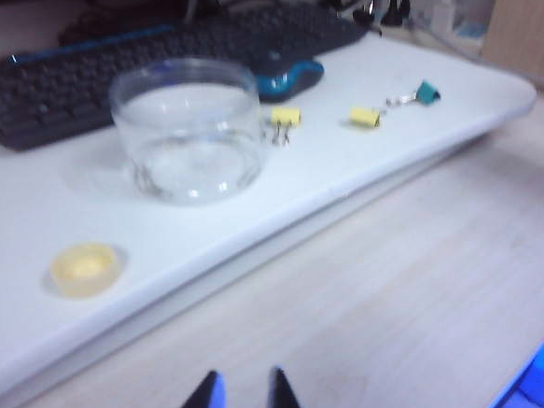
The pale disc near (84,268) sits 24.0 cm from the camera.
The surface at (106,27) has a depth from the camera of 50.0 cm.
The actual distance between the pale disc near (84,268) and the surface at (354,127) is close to 24.1 cm.
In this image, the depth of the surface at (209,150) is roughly 28.7 cm.
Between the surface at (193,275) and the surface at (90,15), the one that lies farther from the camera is the surface at (90,15).
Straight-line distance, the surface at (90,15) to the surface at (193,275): 41.8 cm.
